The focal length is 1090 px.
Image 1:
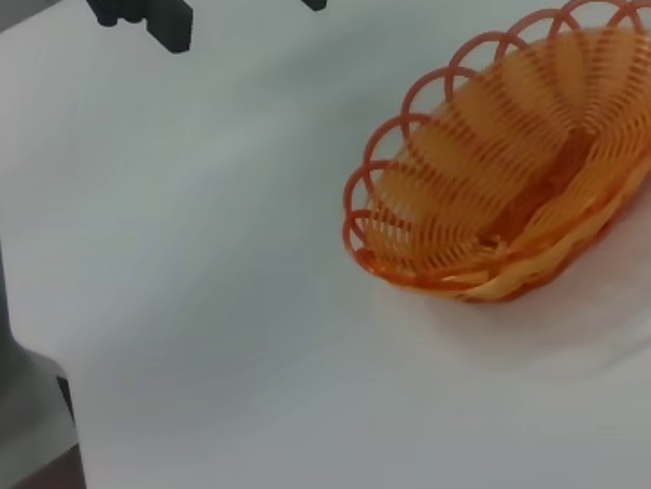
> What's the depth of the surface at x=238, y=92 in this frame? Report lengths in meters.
About 0.665 metres
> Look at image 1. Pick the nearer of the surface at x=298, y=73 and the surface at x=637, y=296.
The surface at x=637, y=296
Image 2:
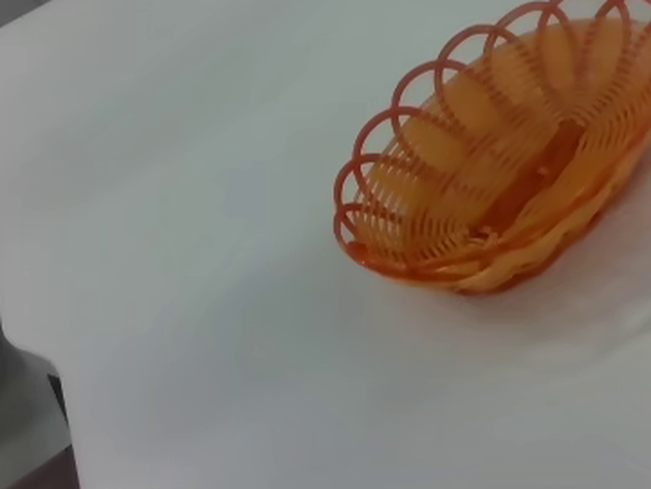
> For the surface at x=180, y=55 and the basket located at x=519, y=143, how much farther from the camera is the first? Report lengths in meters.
About 0.210 metres
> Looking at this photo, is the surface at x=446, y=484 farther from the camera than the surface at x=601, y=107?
No
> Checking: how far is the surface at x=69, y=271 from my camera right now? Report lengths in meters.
About 0.603 metres
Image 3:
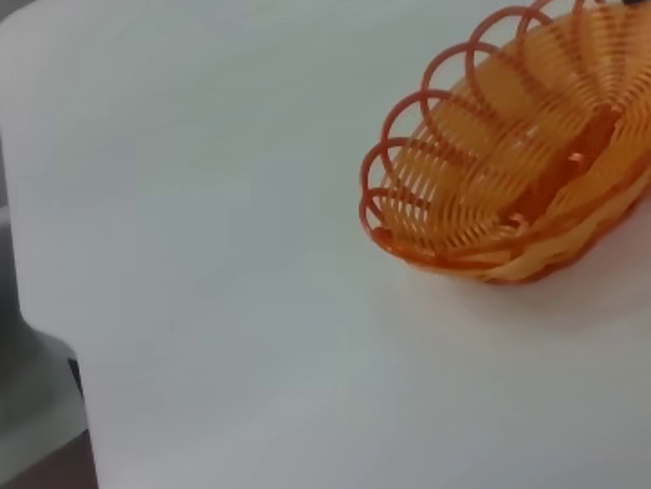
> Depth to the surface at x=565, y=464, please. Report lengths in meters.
About 0.397 metres
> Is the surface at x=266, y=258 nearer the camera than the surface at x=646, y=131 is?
No
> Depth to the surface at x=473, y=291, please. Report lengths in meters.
About 0.471 metres
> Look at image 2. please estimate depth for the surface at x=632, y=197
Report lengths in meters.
About 0.477 metres
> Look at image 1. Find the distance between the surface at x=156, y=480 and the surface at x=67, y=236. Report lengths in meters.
About 0.198 metres
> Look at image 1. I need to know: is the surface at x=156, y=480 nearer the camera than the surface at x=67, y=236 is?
Yes
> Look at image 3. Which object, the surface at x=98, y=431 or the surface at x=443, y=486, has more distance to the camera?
The surface at x=98, y=431
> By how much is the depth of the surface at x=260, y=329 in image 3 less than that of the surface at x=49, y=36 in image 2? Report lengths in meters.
0.316 metres
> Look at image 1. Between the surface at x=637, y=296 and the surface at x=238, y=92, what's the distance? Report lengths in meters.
About 0.308 metres
